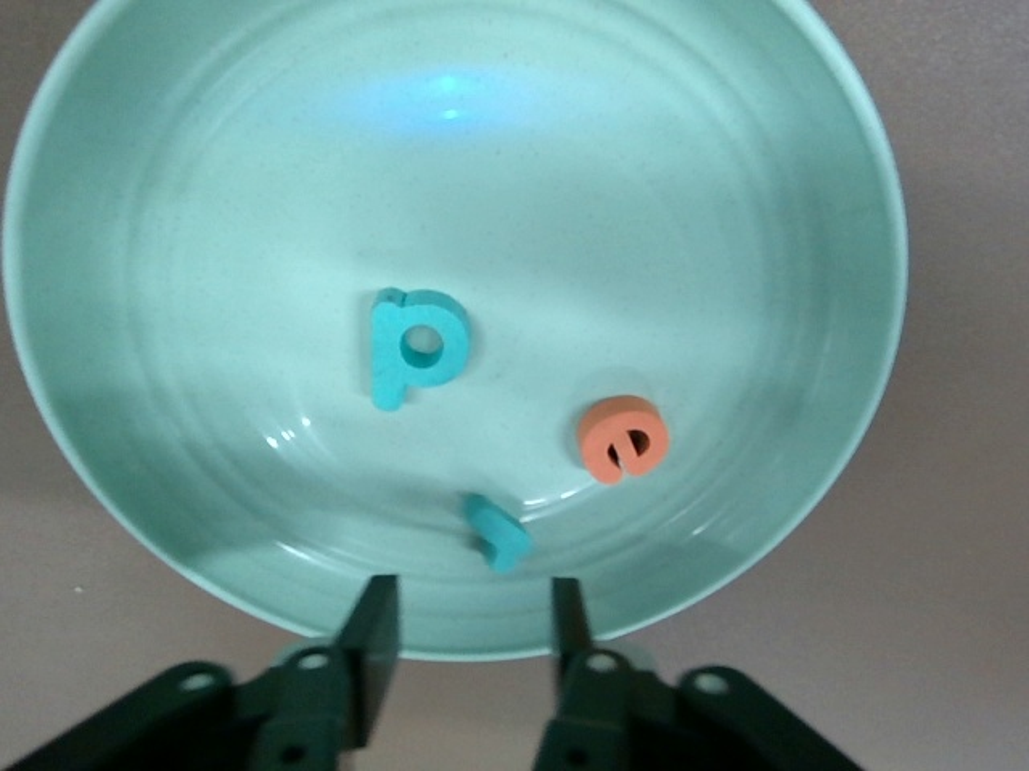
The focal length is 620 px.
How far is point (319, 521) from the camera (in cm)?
18.8
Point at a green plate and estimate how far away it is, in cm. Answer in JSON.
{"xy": [193, 193], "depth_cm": 13.5}
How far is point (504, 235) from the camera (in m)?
0.15
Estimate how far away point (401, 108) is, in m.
0.13
